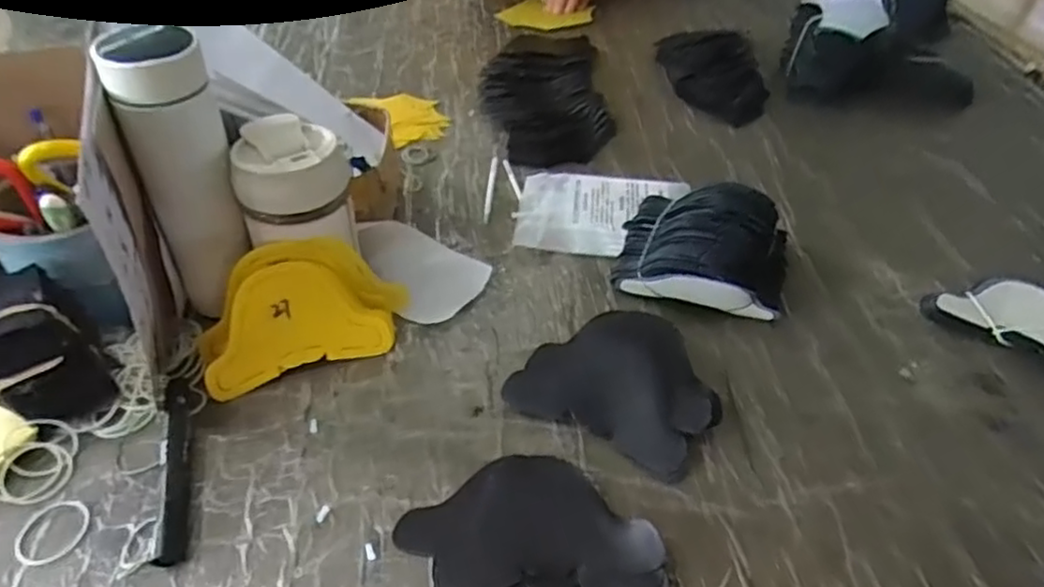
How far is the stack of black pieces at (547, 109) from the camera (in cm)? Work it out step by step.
Opposite edges: (480, 101), (605, 101)
Actual span ≈ 15.4 cm
Apparent span = 605 - 480 = 125 px
Focal length ≈ 680 px
Depth = focal length * actual span / apparent span = 680 * 15.4 / 125 = 83.8 cm
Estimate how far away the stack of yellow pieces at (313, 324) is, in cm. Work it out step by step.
Opposite edges: (198, 351), (404, 289)
Actual span ≈ 17.2 cm
Apparent span = sqrt((404 - 198)^2 + (351 - 289)^2) = 215 px
Depth = focal length * actual span / apparent span = 680 * 17.2 / 215 = 54.4 cm
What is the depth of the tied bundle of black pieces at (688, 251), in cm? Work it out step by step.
Opposite edges: (611, 270), (785, 270)
Actual span ≈ 14.8 cm
Apparent span = 785 - 611 = 174 px
Depth = focal length * actual span / apparent span = 680 * 14.8 / 174 = 57.8 cm
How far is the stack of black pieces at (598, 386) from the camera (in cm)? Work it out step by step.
Opposite edges: (543, 344), (715, 426)
Actual span ≈ 14.8 cm
Apparent span = sqrt((715 - 543)^2 + (426 - 344)^2) = 191 px
Depth = focal length * actual span / apparent span = 680 * 14.8 / 191 = 52.7 cm
